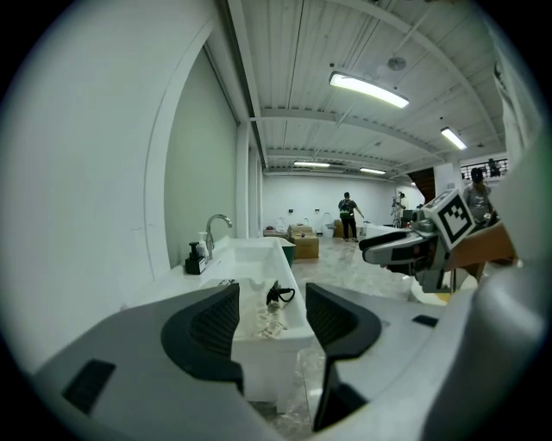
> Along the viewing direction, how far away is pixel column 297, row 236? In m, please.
2.958 metres
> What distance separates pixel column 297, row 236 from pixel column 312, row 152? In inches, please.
106.3 inches
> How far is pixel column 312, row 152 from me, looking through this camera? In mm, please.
3707 millimetres
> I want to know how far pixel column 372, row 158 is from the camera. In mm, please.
3707 millimetres
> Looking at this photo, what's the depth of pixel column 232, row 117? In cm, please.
165.5 centimetres
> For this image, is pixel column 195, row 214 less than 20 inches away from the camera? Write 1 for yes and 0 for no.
0
